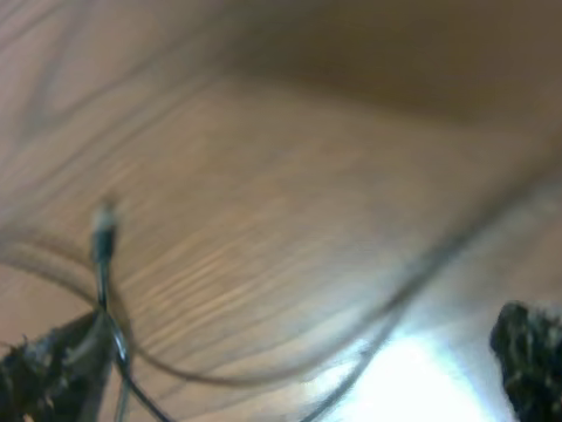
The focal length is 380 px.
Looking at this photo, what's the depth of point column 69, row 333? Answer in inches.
about 3.1 in
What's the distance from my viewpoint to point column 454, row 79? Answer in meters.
about 0.190 m
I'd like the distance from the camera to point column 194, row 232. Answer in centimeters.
about 23.0 cm
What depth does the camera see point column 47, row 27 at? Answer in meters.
about 0.242 m
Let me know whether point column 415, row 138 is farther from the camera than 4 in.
yes
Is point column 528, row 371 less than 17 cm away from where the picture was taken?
yes
